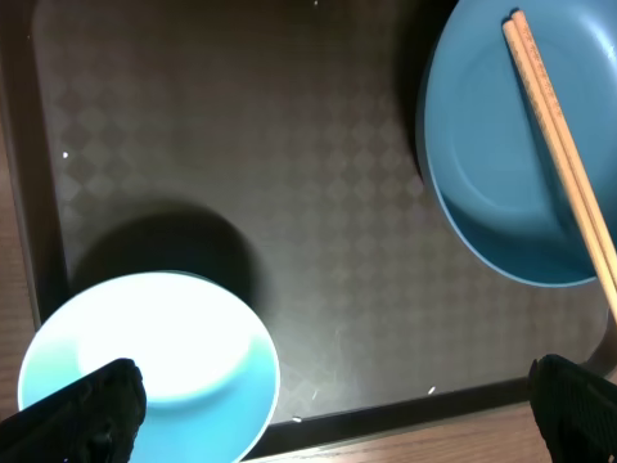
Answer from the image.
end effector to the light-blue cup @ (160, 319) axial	12.3 centimetres
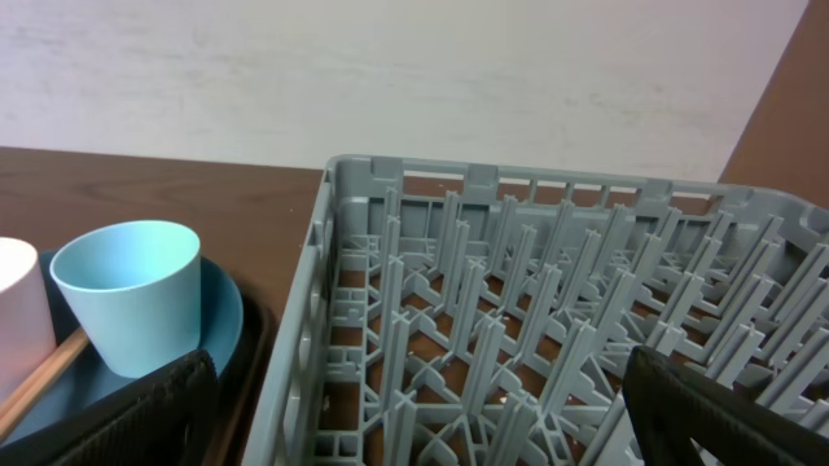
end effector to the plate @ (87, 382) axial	12.7 centimetres
